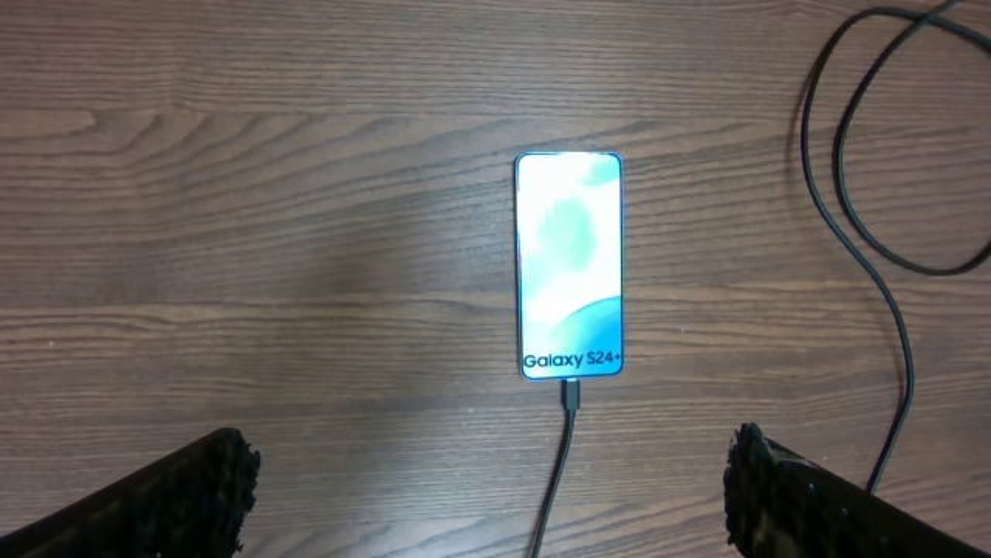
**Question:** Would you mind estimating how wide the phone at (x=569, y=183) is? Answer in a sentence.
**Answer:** Width-wise, the phone at (x=569, y=183) comes in at 0.074 m.

